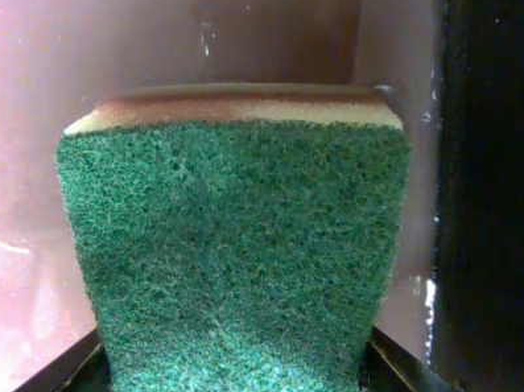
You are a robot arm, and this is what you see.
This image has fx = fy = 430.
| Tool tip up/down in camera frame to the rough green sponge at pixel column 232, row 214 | up |
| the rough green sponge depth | 7 cm |
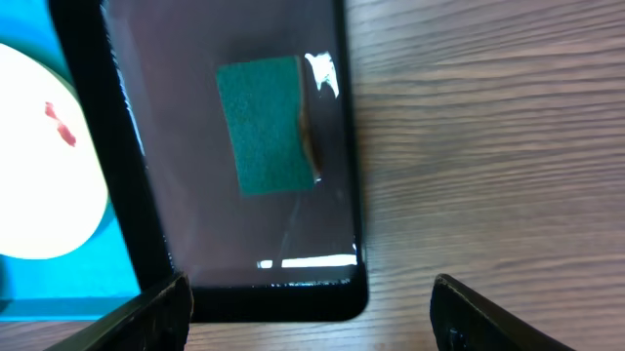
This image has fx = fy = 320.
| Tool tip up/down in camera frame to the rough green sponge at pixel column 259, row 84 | up |
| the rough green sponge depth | 21 cm |
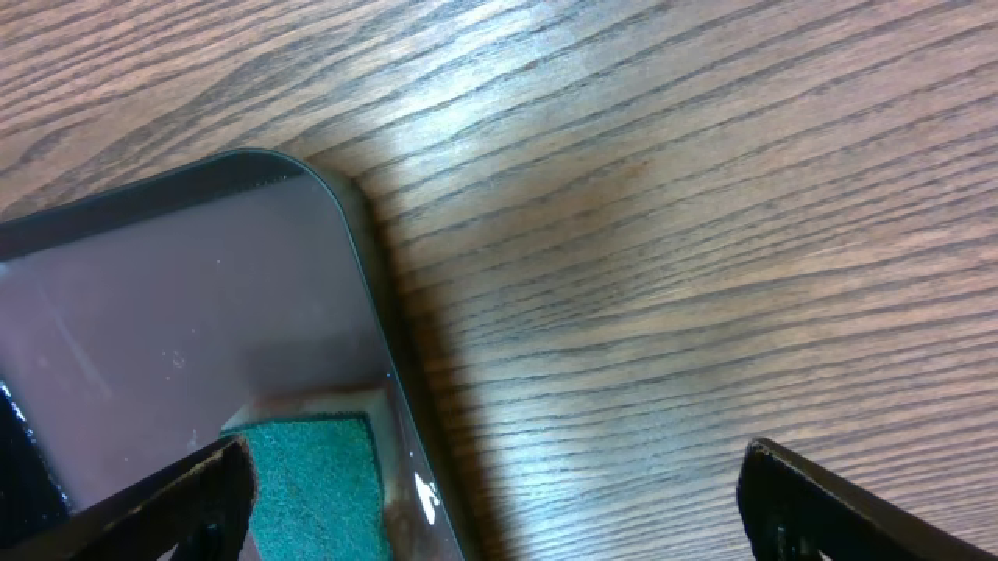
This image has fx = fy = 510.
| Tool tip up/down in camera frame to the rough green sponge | down |
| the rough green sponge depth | 18 cm |
